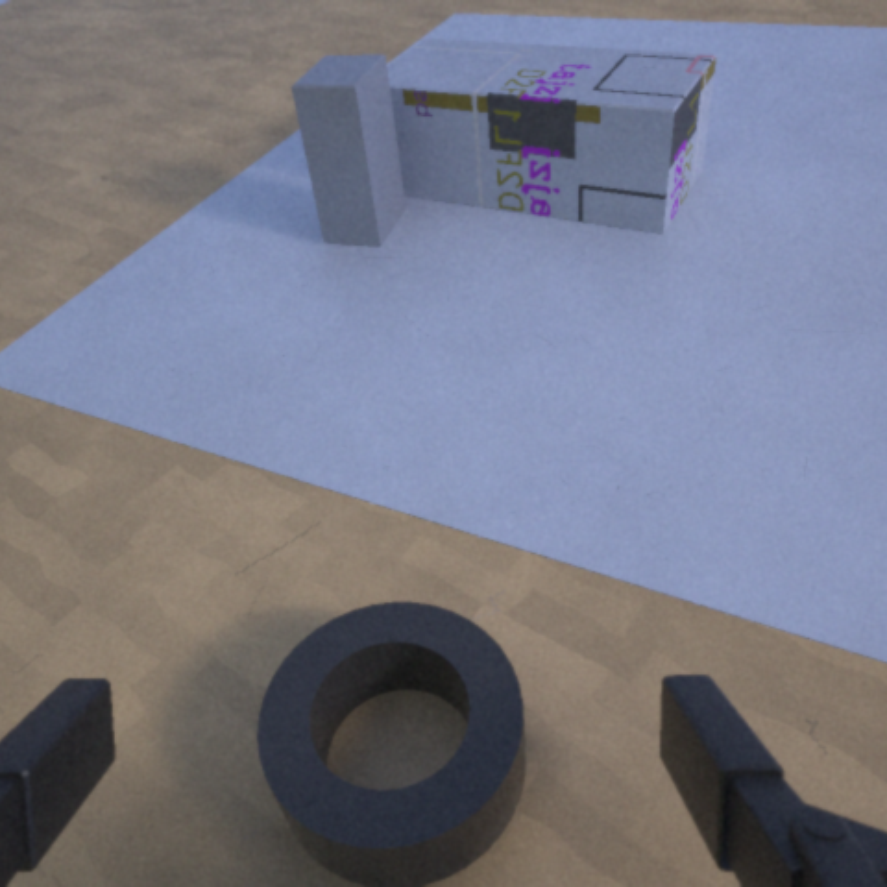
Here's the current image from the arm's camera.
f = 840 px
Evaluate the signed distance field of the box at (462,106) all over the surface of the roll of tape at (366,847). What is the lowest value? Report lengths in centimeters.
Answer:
20 cm
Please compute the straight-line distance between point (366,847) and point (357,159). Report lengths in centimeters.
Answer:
24 cm
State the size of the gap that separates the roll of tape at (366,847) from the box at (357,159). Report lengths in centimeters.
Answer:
19 cm
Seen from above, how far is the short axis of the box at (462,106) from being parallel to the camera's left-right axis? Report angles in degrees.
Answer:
58 degrees
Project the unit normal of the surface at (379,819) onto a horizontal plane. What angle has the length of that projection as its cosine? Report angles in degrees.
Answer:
90 degrees
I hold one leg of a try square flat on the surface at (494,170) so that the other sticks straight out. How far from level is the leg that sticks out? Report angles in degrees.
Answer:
0 degrees
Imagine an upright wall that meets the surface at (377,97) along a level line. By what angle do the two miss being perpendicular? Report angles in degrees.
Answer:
90 degrees
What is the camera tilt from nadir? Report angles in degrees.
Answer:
48 degrees
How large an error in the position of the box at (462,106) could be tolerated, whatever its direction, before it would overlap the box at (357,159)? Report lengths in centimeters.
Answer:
1 cm
